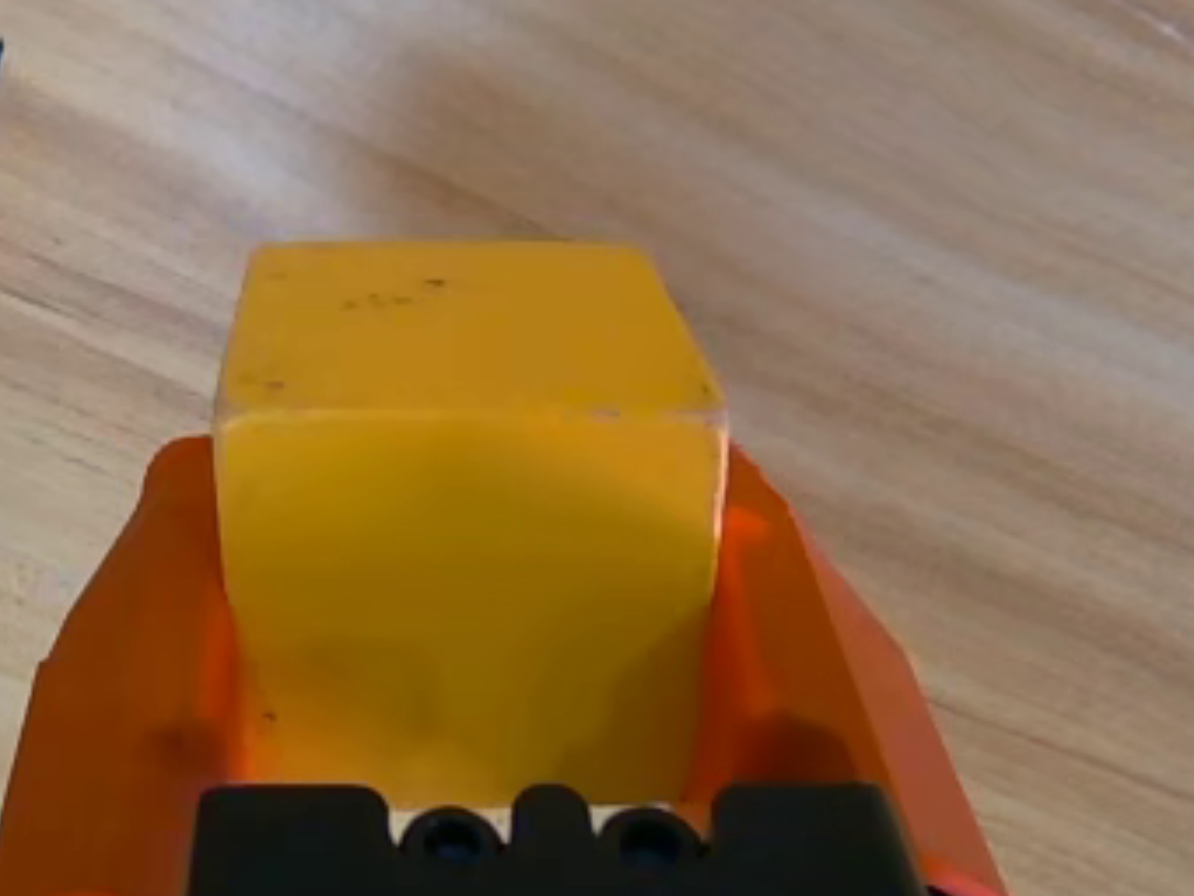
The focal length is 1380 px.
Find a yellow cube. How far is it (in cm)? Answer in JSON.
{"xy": [470, 432], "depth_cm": 11.3}
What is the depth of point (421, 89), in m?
0.19
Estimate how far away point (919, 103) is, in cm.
18.0
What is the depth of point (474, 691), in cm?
12.4
